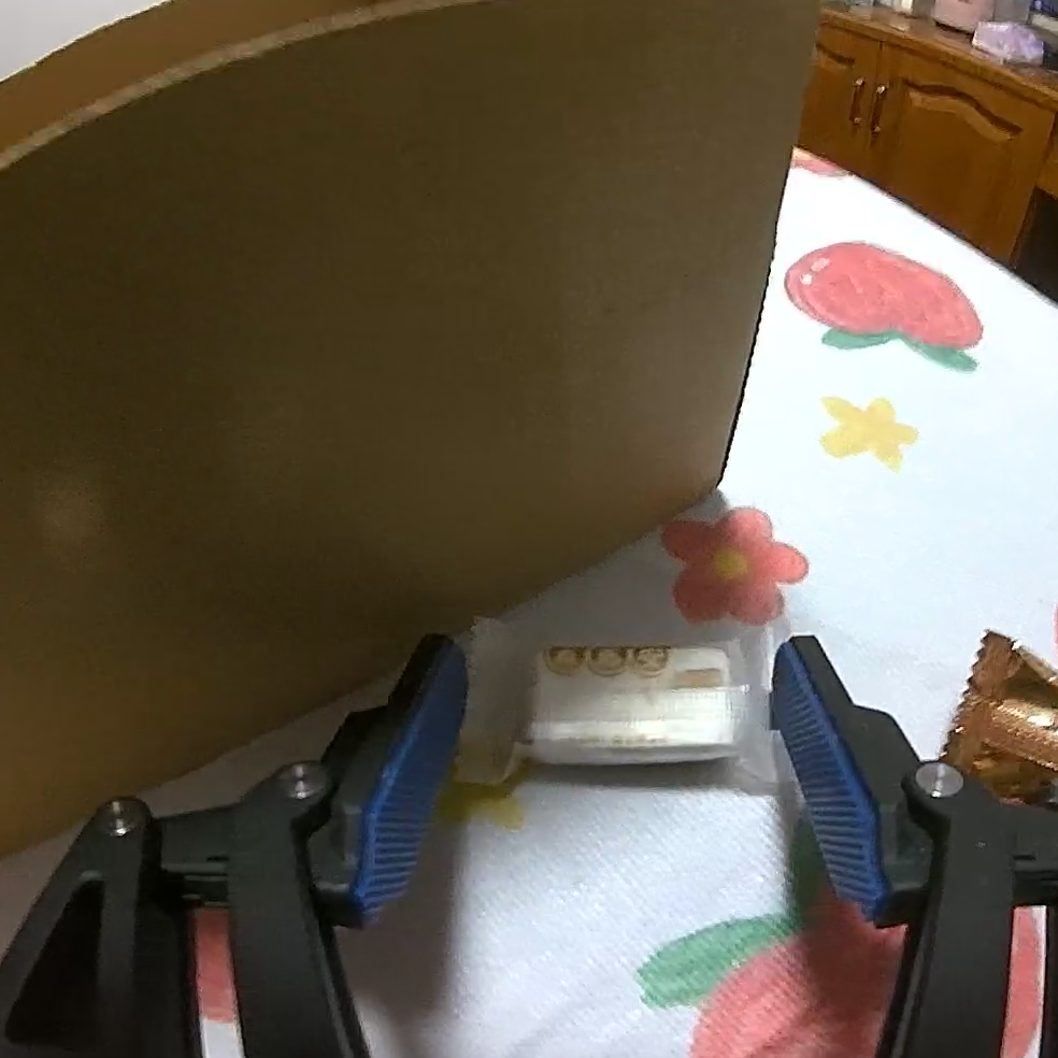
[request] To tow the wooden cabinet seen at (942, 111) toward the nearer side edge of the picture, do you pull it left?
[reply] no
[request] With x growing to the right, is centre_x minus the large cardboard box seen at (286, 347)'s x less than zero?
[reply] no
